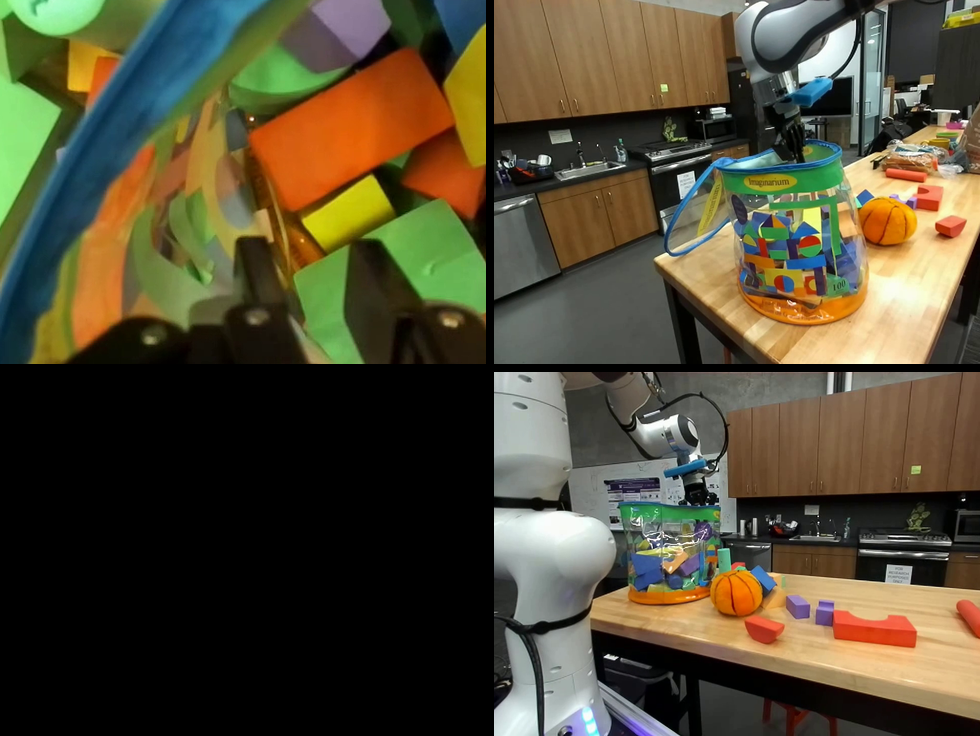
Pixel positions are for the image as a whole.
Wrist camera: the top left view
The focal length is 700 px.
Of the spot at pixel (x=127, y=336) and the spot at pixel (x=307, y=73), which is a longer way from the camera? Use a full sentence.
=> Of the spot at pixel (x=127, y=336) and the spot at pixel (x=307, y=73), the more remote from the camera is the spot at pixel (x=307, y=73).
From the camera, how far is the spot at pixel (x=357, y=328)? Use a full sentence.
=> The depth of the spot at pixel (x=357, y=328) is 16.3 centimeters.
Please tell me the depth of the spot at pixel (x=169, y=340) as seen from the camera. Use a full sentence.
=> From the viewpoint of this photo, the spot at pixel (x=169, y=340) is 11.5 centimeters away.
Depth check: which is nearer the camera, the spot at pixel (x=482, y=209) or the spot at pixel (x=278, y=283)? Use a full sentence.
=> Measured from the camera, the closer of the spot at pixel (x=482, y=209) and the spot at pixel (x=278, y=283) is the spot at pixel (x=278, y=283).
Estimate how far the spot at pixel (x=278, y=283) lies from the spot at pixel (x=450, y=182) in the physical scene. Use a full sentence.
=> Measured point to point, the spot at pixel (x=450, y=182) and the spot at pixel (x=278, y=283) are 18.9 centimeters apart.
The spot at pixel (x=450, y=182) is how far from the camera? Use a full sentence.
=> In this image, the depth of the spot at pixel (x=450, y=182) is roughly 31.2 centimeters.
